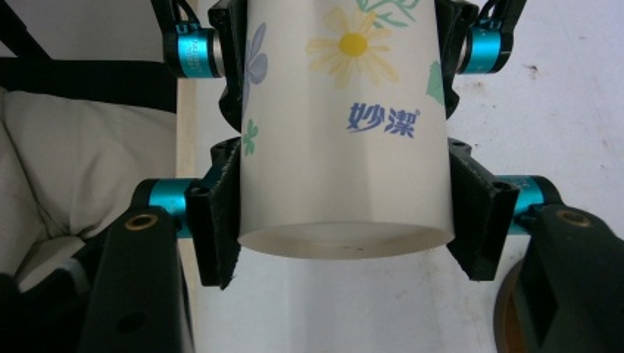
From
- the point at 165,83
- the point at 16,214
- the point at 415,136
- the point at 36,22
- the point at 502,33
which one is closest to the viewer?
the point at 415,136

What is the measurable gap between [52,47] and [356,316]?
4.335 ft

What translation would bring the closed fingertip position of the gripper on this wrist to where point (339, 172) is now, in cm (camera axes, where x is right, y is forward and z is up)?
(-0.4, -5.4, 0.7)

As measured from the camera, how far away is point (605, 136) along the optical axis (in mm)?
235

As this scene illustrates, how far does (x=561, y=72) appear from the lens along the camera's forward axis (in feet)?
0.82

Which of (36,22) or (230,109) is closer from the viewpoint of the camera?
(230,109)

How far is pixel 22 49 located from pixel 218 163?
617 millimetres

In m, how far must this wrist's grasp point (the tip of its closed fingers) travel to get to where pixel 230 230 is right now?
0.05

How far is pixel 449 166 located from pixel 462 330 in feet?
0.51

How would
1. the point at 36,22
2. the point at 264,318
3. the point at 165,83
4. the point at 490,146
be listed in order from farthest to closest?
1. the point at 36,22
2. the point at 165,83
3. the point at 490,146
4. the point at 264,318

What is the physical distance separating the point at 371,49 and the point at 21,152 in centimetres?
42.7

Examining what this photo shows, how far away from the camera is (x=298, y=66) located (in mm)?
65

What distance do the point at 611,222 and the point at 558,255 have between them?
0.23 m

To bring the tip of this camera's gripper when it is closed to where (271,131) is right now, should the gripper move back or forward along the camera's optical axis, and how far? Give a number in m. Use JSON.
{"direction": "back", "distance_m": 0.046}

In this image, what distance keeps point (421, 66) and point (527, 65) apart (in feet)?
0.80

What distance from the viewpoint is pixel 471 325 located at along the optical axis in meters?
0.19

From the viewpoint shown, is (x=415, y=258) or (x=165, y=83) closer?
(x=415, y=258)

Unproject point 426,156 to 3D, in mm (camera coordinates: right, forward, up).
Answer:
(23, 64, 4)

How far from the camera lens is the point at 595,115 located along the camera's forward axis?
0.789 ft

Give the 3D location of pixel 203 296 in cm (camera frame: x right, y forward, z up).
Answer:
(-6.4, 19.0, -7.2)

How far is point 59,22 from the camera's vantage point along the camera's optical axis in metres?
1.07

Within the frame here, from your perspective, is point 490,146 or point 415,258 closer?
point 415,258

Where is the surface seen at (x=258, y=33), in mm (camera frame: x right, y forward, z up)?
(-12, 73, 33)

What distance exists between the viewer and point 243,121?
7.7 centimetres

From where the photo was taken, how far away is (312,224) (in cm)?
6.1

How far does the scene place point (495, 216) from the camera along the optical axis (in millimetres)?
69

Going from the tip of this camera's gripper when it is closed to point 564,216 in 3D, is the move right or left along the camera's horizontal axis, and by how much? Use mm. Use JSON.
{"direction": "right", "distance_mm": 43}
